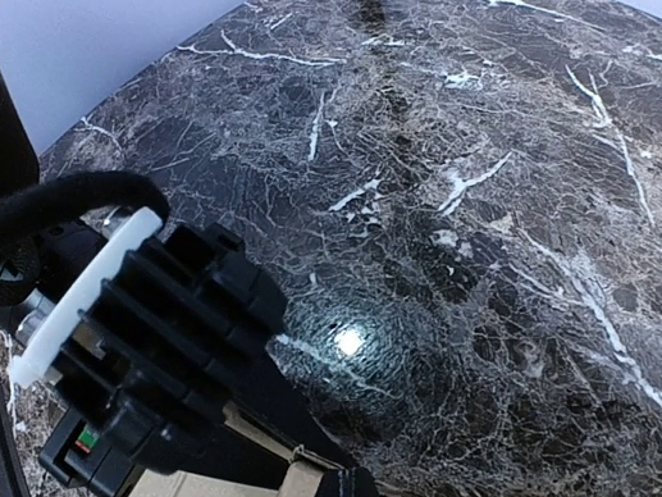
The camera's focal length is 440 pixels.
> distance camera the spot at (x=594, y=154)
Roughly 25.6 cm from the viewpoint.
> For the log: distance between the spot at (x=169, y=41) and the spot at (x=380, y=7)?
30.0 cm
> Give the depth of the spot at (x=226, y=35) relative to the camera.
That's 51.0 cm.
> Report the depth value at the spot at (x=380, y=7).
44.3 cm, roughly.
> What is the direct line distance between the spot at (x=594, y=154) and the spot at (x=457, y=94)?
Just about 11.8 cm.
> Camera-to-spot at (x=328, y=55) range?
Approximately 40.5 cm.
